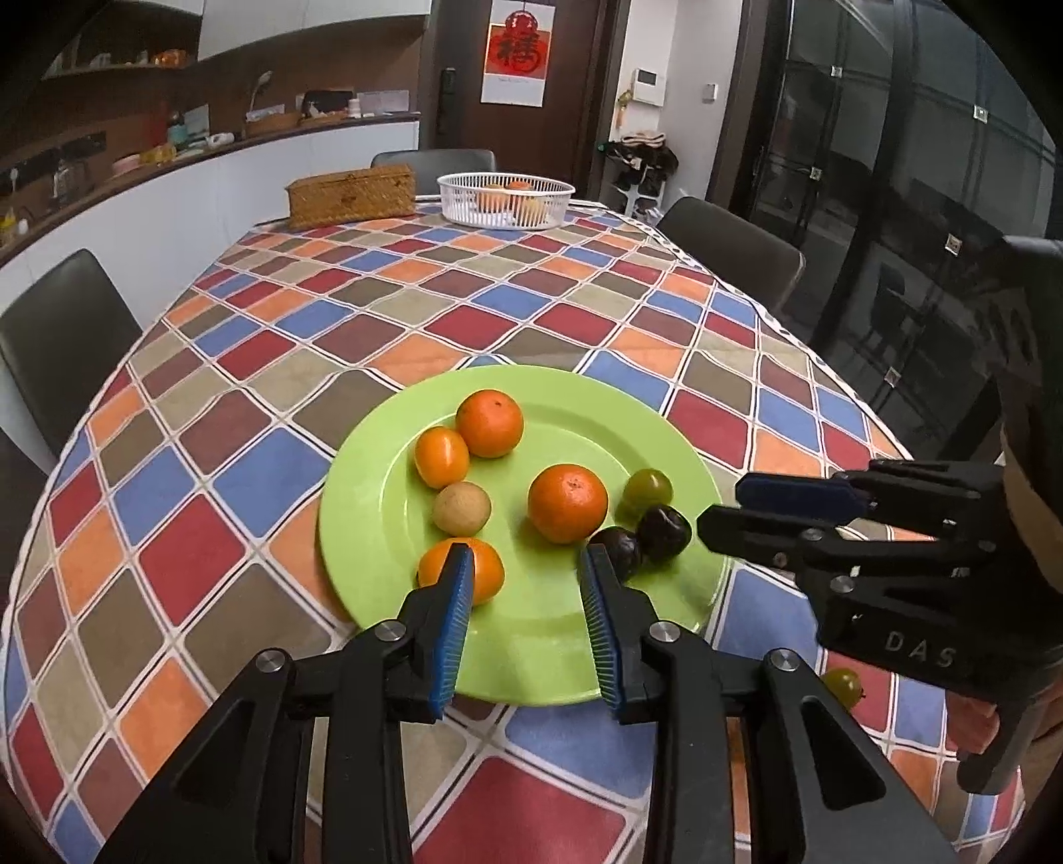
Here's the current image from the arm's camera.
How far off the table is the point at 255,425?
0.0 centimetres
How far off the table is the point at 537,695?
2.1 centimetres
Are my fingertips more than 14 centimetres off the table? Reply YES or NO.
NO
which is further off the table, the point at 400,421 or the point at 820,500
The point at 820,500
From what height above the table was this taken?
18.5 centimetres
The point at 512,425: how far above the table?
2.8 centimetres
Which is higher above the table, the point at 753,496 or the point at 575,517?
The point at 753,496
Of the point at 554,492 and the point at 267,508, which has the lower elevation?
The point at 267,508
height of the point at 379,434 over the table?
1.9 centimetres
